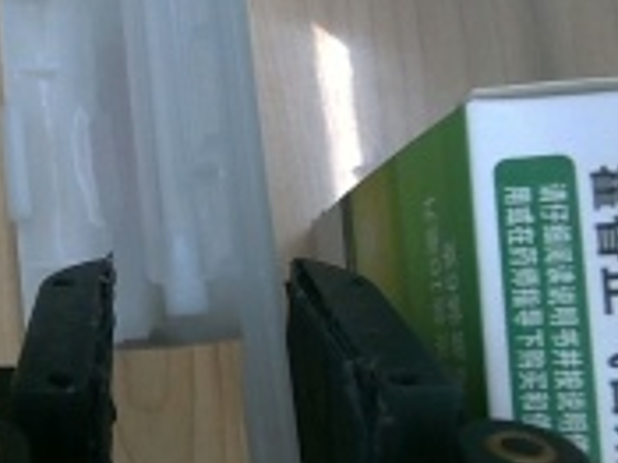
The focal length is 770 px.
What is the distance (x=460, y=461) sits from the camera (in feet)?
0.226

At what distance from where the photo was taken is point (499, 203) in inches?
3.47

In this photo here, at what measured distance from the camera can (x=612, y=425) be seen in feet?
0.281

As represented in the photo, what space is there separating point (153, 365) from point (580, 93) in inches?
4.48

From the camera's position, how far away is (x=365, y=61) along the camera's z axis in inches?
7.50

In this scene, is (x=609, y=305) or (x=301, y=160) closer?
(x=609, y=305)

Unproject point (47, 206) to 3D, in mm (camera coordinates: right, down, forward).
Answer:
(-58, -6, 164)

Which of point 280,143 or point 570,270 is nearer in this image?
point 570,270

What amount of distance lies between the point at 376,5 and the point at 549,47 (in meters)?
0.041

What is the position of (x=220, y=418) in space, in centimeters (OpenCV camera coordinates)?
(-2.0, 4.3, 17.4)

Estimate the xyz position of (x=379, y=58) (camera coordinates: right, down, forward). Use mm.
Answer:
(15, -41, 191)

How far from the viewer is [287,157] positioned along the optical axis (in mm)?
184

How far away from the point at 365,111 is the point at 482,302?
0.108 metres

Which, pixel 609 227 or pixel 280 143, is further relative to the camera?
pixel 280 143

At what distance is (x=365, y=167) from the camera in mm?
187

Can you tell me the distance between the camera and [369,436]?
2.84 inches

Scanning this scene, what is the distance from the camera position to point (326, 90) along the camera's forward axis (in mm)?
188

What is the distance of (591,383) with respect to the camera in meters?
0.086

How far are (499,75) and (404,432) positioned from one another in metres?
0.139
